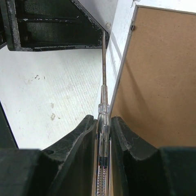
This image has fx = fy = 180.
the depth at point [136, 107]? 16.7 cm
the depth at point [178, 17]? 13.6 cm
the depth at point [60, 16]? 14.8 cm
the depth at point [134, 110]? 16.8 cm
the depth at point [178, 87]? 14.5 cm
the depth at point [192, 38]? 13.3 cm
